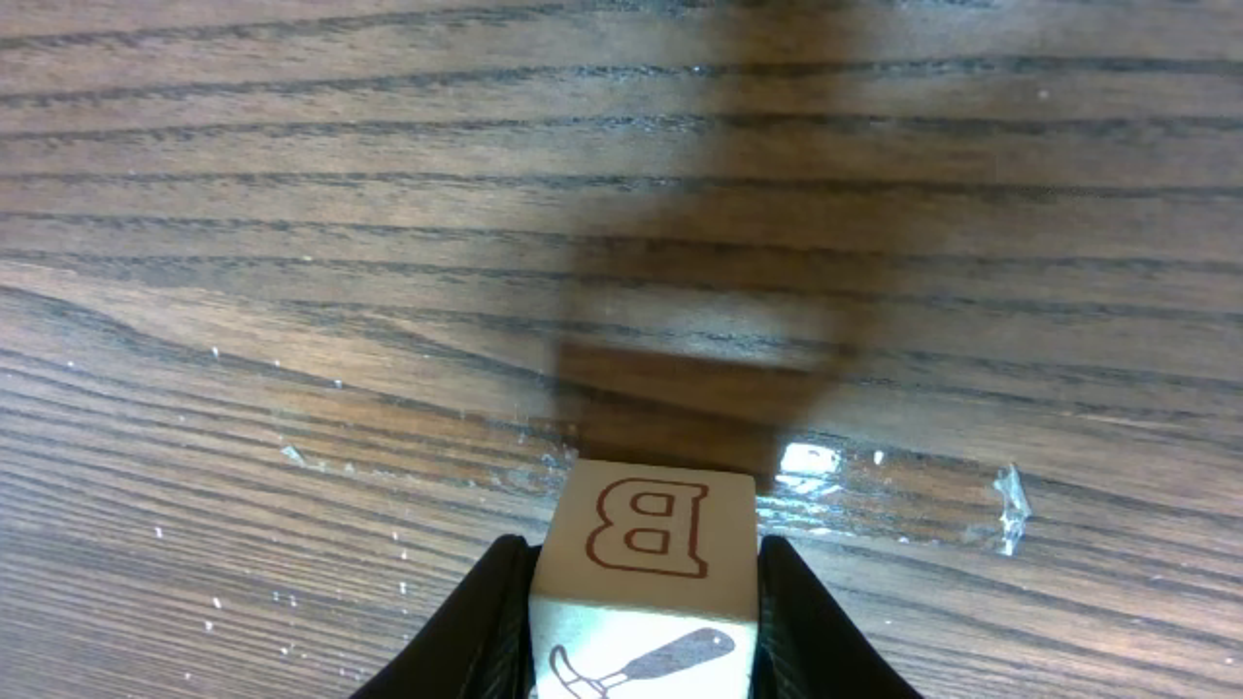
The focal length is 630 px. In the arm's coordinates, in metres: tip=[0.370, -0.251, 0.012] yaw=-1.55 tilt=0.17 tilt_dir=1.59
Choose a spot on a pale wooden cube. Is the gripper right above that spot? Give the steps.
Pale wooden cube: at (645, 534)
Where the gripper would land: (617, 574)
Gap right in the image ≈ 0.005 m
Gap up in the image ≈ 0.010 m
Image right, in the arm's axes = (cos(yaw), sin(yaw)) = (cos(-1.55), sin(-1.55)) = (0.021, -1.000)
Image up, in the arm's axes = (-sin(yaw), cos(yaw)) = (1.000, 0.021)
Move = gap right × image right + gap up × image up = 0.005 × (0.021, -1.000) + 0.010 × (1.000, 0.021) = (0.010, -0.005) m
Goal = tip + move = (0.370, -0.251) + (0.010, -0.005) = (0.380, -0.256) m
Distance to move = √(0.010² + (-0.005)²) = 0.011 m
Lined up (within 0.02 m)? 0.011 < 0.02, so yes
